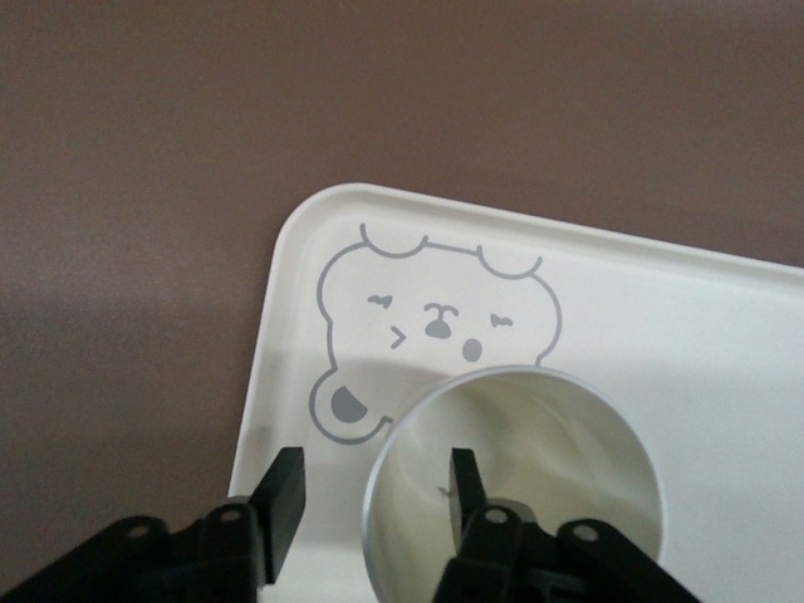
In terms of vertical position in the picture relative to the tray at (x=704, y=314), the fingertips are further down.
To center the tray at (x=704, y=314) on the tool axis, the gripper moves 14.2 cm to the right and 5.4 cm up.
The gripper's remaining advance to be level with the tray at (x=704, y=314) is 5.4 cm.
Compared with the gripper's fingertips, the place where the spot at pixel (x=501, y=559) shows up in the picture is lower.
